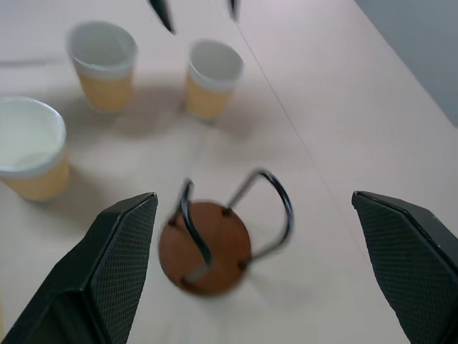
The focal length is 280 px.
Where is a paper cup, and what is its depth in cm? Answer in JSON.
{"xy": [23, 175], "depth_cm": 22.4}
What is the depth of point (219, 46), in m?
0.35
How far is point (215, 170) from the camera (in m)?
0.36
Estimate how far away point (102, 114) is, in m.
0.35
